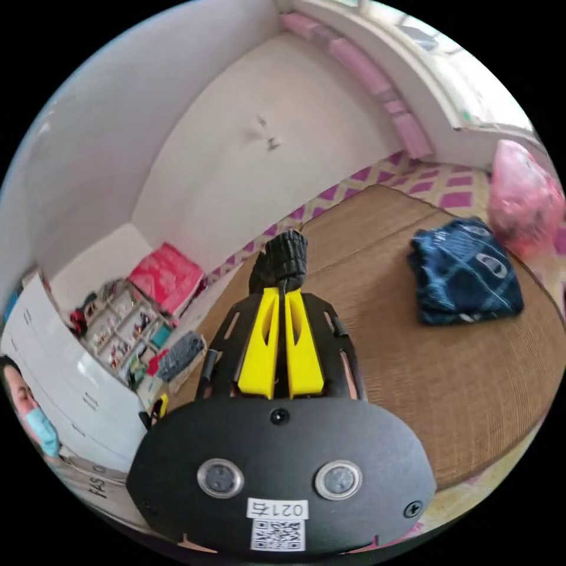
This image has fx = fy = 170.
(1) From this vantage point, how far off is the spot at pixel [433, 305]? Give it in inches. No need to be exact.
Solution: That's 11 in.
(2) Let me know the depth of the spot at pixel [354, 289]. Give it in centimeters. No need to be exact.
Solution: Depth: 57 cm.
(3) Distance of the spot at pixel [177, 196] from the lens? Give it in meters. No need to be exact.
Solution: About 2.20 m.
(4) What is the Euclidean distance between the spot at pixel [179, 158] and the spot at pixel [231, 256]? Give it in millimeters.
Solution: roughly 1850 mm
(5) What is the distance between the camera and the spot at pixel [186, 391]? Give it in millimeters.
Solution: Estimated at 748 mm.
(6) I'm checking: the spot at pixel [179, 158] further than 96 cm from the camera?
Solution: yes
